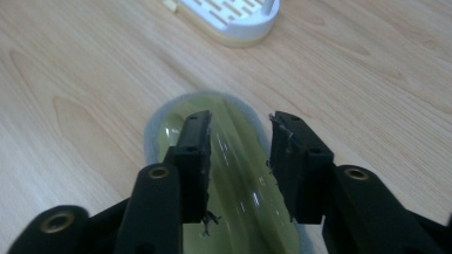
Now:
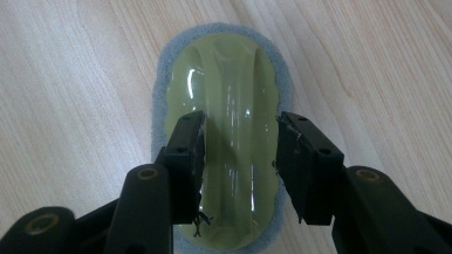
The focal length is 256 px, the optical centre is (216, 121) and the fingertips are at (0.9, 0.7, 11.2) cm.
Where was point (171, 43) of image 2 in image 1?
[150, 122]
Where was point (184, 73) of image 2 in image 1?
[169, 139]
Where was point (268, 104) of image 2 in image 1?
[250, 139]
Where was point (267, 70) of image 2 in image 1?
[237, 112]
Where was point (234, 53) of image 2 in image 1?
[206, 103]
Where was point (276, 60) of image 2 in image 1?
[241, 106]
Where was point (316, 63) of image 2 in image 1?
[272, 102]
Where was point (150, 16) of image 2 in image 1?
[125, 112]
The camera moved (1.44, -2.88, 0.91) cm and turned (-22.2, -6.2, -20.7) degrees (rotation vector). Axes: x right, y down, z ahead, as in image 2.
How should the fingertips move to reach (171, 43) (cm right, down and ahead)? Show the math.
Match in image 1: (150, 122)
Lens distortion: small
With the camera's turn undone = (150, 122) rotated by (22.2, 6.2, 20.7) degrees = (197, 0)
Parallax in y = 0 - 43 = -43 px
Pixels from centre = 0 - 121 = -121 px
Depth = (focal length * move down - pixels from centre * move ahead) / parallax = (256 * (-2.88) - (-121) * 0.91) / (-43) = (-737.28 - (-110.11)) / (-43) = -627.17 / (-43) = 14.6 cm
Right of the camera = (x - centre x) * depth / focal length = (171 - 216) * 14.6 / 256 = -2.6 cm
Down from the camera = (y - centre y) * depth / focal length = (43 - 121) * 14.6 / 256 = -4.4 cm
From the fingertips = (right, down, depth) - fingertips = (-2.6, -4.4, 14.6) - (0.9, 0.7, 11.2) = (-3.5, -5.1, 3.4) cm
Between the fingers? no
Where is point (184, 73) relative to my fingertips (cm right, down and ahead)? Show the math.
Match in image 1: (169, 139)
Lens distortion: small
With the camera's turn undone = (169, 139) rotated by (22.2, 6.2, 20.7) degrees = (210, 26)
Parallax in y = 26 - 73 = -47 px
Pixels from centre = 26 - 121 = -95 px
Depth = (focal length * move down - pixels from centre * move ahead) / parallax = (256 * (-2.88) - (-95) * 0.91) / (-47) = (-737.28 - (-86.45)) / (-47) = -650.83 / (-47) = 13.8 cm
Right of the camera = (x - centre x) * depth / focal length = (184 - 216) * 13.8 / 256 = -1.7 cm
Down from the camera = (y - centre y) * depth / focal length = (73 - 121) * 13.8 / 256 = -2.6 cm
From the fingertips = (right, down, depth) - fingertips = (-1.7, -2.6, 13.8) - (0.9, 0.7, 11.2) = (-2.6, -3.3, 2.6) cm
Between the fingers? no
